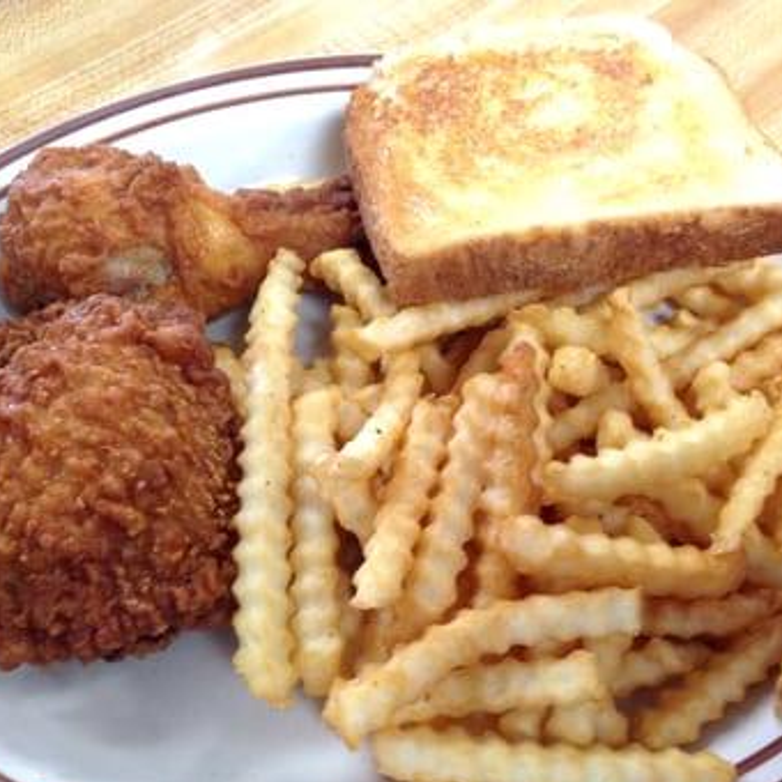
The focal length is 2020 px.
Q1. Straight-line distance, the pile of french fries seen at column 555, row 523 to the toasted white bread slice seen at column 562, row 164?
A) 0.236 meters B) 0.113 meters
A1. B

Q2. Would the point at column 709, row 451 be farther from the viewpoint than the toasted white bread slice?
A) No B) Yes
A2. A

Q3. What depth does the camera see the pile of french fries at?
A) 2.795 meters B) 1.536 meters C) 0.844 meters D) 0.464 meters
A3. D

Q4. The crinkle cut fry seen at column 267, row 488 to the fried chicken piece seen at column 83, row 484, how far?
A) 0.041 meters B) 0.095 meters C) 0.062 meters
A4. A

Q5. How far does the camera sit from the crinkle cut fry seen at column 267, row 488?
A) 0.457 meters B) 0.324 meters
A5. A

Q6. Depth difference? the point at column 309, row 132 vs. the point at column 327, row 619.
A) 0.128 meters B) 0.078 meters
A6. A

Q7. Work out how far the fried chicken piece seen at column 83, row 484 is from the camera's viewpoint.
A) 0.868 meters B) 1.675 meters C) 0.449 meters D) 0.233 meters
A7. C

